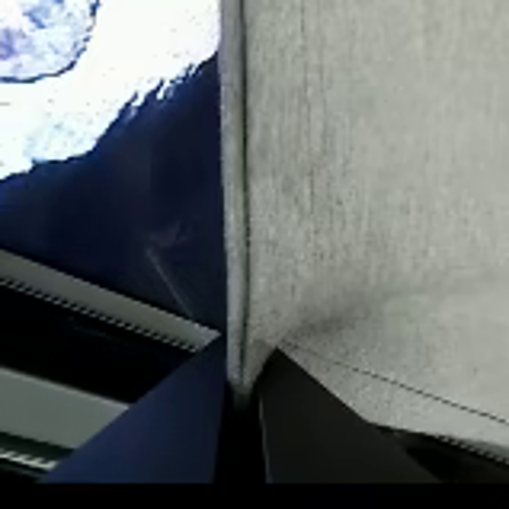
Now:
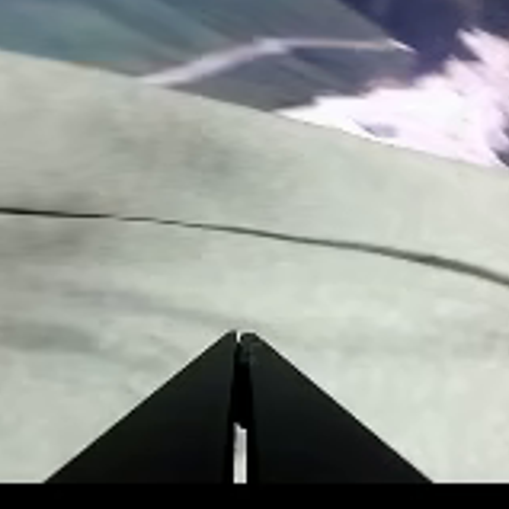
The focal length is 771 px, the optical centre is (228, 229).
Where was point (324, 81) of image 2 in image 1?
out of view
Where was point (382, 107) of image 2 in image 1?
out of view
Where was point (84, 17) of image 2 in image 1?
out of view
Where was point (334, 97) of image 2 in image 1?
out of view
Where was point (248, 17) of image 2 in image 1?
out of view
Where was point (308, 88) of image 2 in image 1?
out of view
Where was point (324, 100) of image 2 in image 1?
out of view
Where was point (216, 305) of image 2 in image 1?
out of view
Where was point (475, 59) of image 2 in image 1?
out of view
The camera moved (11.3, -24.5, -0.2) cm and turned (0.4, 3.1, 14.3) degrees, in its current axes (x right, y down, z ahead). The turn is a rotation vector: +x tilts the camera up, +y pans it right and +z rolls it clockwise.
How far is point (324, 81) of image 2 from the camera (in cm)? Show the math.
Match in image 1: out of view, so can't triangulate
Depth by eye ~ 30.1 cm
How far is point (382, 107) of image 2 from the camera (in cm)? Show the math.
Match in image 1: out of view, so can't triangulate
Depth by eye ~ 32.0 cm
